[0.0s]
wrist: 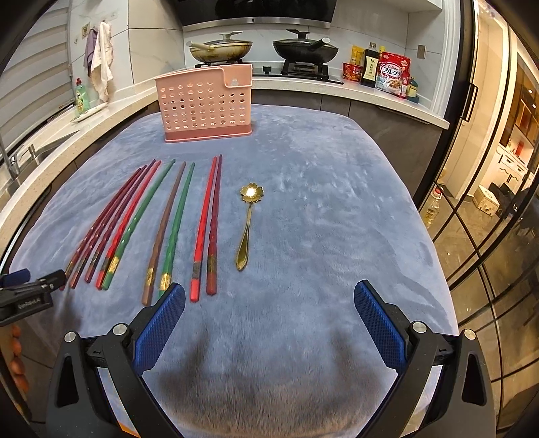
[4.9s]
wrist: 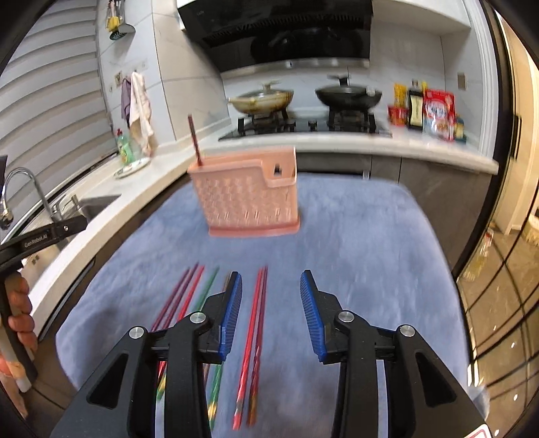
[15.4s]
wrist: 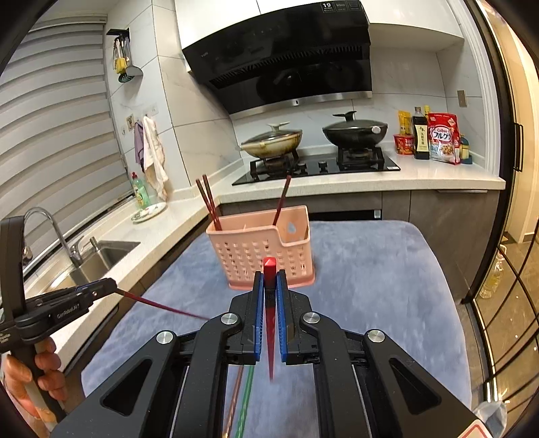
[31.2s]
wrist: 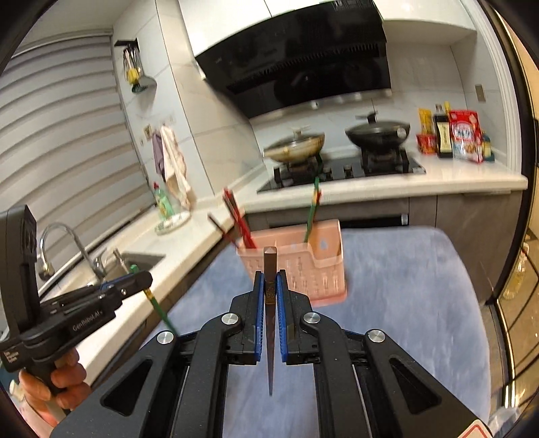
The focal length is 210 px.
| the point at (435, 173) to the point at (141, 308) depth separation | 0.167 metres |
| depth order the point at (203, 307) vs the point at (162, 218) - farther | the point at (162, 218) |
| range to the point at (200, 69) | 0.837 metres |
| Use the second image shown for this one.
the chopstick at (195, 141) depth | 0.364 metres |
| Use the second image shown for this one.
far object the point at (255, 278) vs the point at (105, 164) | the point at (105, 164) |
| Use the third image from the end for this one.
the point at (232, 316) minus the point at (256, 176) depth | -0.240 metres |
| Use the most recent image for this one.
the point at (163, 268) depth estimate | 0.585 metres |
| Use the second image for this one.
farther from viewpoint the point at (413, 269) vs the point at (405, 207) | the point at (405, 207) |
